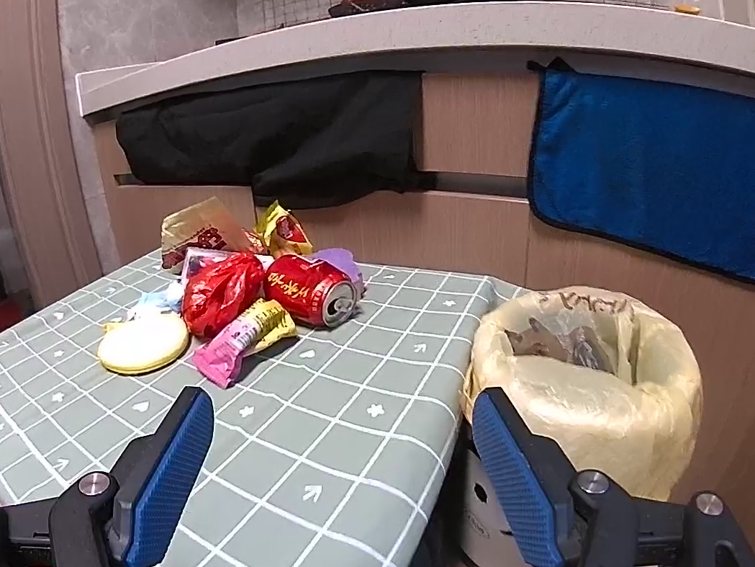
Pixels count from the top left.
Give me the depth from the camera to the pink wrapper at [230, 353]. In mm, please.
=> 396 mm
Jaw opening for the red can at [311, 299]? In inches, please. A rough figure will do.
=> 3 in
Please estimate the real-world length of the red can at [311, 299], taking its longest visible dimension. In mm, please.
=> 110 mm
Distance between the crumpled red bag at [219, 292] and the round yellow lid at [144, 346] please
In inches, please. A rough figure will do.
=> 4 in
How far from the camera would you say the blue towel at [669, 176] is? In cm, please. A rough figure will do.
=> 39 cm
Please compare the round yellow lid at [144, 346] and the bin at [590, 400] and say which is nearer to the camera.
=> the bin
